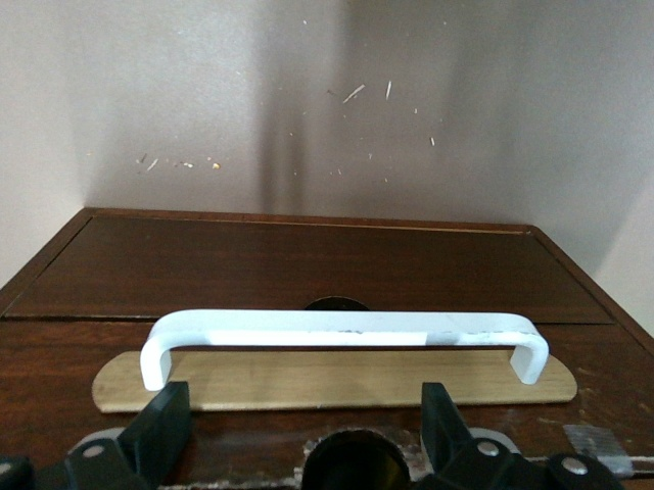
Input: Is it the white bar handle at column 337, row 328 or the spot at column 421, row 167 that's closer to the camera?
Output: Closer: the white bar handle at column 337, row 328
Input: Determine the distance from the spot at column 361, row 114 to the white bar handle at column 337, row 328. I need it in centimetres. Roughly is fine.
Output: ~16cm
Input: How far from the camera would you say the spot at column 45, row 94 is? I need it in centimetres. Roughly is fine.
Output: I'd say 24cm.
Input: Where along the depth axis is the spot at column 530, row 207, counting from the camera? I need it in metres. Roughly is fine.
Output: 0.31m or so.
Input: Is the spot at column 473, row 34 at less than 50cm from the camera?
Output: yes
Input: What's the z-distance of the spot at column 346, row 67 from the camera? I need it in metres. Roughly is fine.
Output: It's roughly 0.24m from the lens.
